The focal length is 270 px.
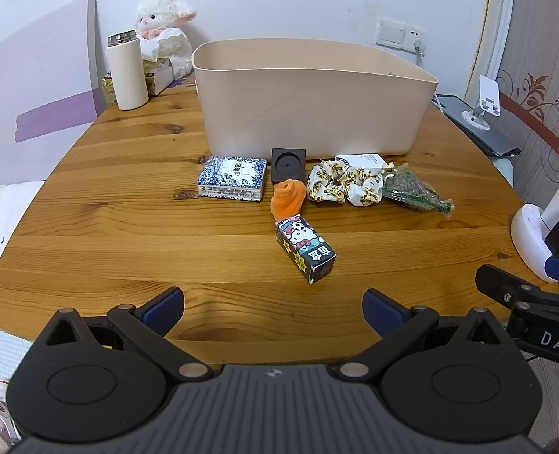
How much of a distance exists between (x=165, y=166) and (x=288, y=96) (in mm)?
166

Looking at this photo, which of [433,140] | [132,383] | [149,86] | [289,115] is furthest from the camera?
[149,86]

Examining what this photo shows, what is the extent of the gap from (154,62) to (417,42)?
70.6 centimetres

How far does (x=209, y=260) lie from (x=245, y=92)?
150mm

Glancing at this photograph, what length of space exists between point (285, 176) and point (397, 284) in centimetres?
13.8

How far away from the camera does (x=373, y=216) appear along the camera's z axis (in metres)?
0.257

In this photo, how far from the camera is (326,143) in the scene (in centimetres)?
28.6

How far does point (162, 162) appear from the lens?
306mm

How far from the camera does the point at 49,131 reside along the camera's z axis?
21.85 inches

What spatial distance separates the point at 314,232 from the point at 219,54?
1.031 ft

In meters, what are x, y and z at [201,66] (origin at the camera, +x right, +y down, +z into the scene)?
(-0.105, -0.217, 0.313)

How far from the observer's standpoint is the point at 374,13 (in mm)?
538

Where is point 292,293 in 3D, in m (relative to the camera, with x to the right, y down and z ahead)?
(0.010, 0.049, 0.198)

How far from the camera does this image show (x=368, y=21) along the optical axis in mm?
557

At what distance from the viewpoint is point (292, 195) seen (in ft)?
0.719

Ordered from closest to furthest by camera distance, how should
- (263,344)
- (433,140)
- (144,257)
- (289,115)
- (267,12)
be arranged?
(263,344) < (144,257) < (289,115) < (433,140) < (267,12)

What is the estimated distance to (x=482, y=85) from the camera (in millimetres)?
502

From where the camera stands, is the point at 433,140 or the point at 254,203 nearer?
the point at 254,203

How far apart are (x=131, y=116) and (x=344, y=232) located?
40.7cm

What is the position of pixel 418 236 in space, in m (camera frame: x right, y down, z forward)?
(0.135, 0.009, 0.243)

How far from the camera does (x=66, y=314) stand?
0.250ft

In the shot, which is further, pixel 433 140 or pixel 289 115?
pixel 433 140

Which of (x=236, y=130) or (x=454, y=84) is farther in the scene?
(x=454, y=84)
